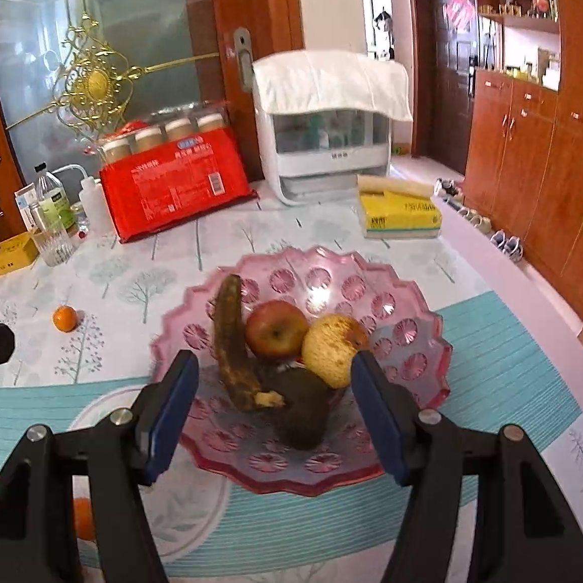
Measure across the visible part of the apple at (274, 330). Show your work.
Physical size ≈ 6.1 cm
Endpoints: (265, 358), (285, 301)
Apparent size = sqrt((285 - 265)^2 + (358 - 301)^2) = 60 px
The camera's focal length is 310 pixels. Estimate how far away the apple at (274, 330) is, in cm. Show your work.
Depth = focal length * physical size / apparent size = 310 * 6.1 / 60 = 31.5 cm
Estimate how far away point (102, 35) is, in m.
0.468
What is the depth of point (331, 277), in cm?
36.4
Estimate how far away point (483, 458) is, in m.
0.059
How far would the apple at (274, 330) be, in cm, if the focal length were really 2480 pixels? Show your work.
Depth = focal length * physical size / apparent size = 2480 * 6.1 / 60 = 252.1 cm
